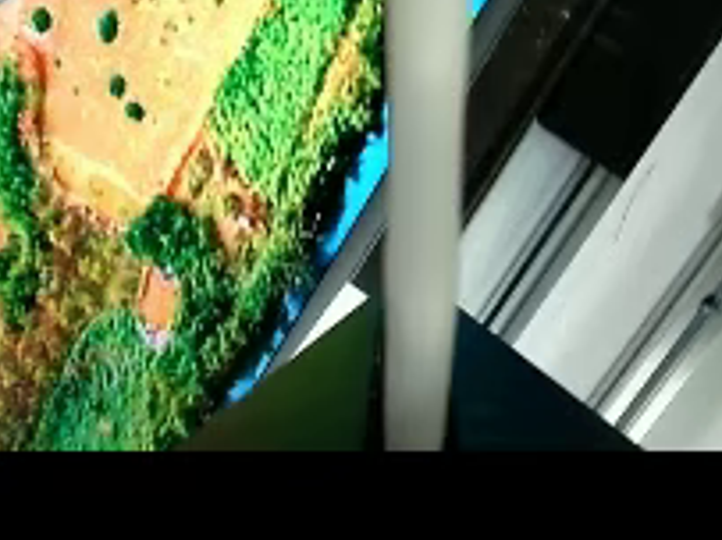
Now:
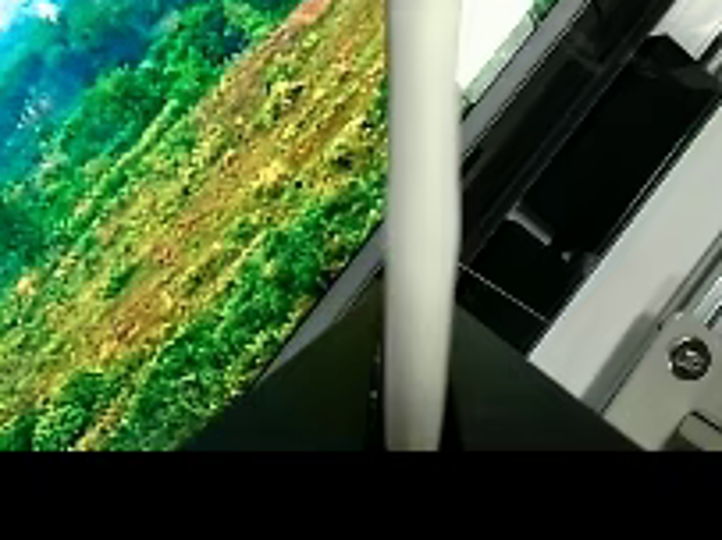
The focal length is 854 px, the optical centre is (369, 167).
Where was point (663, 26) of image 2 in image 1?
out of view
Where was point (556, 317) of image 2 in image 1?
out of view
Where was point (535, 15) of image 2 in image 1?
out of view
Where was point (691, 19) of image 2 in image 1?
out of view
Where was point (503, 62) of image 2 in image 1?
out of view
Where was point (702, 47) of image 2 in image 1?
out of view
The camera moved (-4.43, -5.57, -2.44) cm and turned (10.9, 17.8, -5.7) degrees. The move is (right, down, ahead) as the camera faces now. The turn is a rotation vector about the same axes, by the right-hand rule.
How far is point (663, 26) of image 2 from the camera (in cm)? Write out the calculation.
Match in image 1: out of view, so can't triangulate
Depth by eye ≈ 42.4 cm
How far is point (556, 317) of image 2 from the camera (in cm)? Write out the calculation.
Match in image 1: out of view, so can't triangulate
Depth by eye ≈ 38.6 cm
